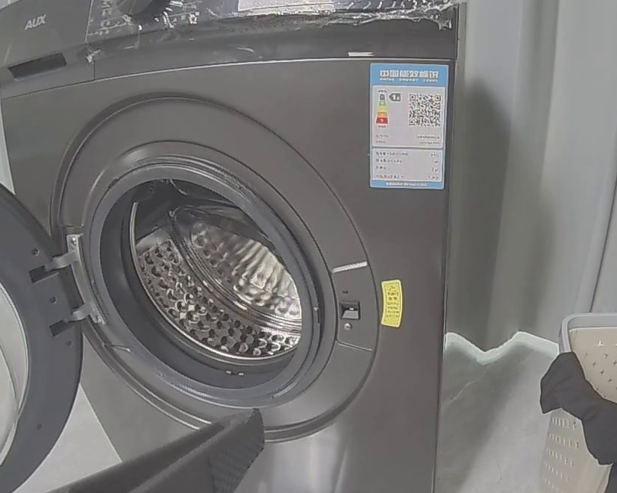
Prompt: is the camera less than 80 centimetres away from pixel (94, 241)
Response: yep

Prompt: Check the photo: how much farther is pixel (498, 60) than pixel (294, 397)?
Response: 21.5 centimetres

Prompt: What is the depth value of pixel (452, 21)?
Response: 27.1 centimetres

Prompt: How distant is pixel (94, 241) from pixel (498, 60)?
Response: 81.6 centimetres

Prompt: I want to know how far pixel (111, 81) is from the camera.
Response: 40.3 centimetres

Prompt: What's the camera depth reading for pixel (455, 338)?
Response: 104.0 centimetres

Prompt: How far into the scene is pixel (99, 351), counting from the camera?
Response: 60.3 centimetres

Prompt: what's the real distance pixel (452, 21) to pixel (99, 351)
Response: 65.4 centimetres

